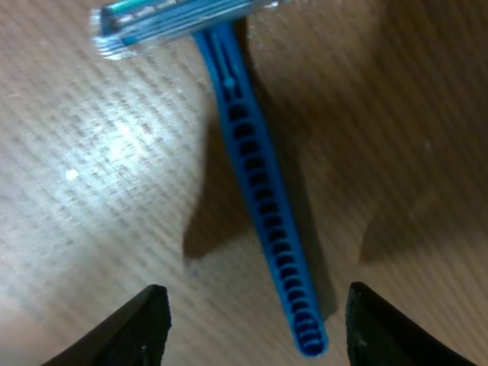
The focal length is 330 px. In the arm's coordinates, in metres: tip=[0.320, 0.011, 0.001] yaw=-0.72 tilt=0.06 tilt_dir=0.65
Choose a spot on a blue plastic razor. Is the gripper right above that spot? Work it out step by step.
Blue plastic razor: at (136, 24)
Going straight down, the gripper lands at: (245, 268)
Error right in the picture ≈ -0.024 m
Error up in the picture ≈ 0.072 m
Picture right, in the arm's axes = (cos(yaw), sin(yaw)) = (cos(-0.72), sin(-0.72)) = (0.752, -0.659)
Picture up, in the arm's axes = (-sin(yaw), cos(yaw)) = (0.659, 0.752)
Move = error right × picture right + error up × picture up = -0.024 × (0.752, -0.659) + 0.072 × (0.659, 0.752) = (0.029, 0.070) m
Goal = tip + move = (0.320, 0.011) + (0.029, 0.070) = (0.349, 0.081) m
Length of the move = √(0.029² + 0.070²) = 0.076 m
Lined up (within 0.02 m)? 0.076 ≥ 0.02, so no
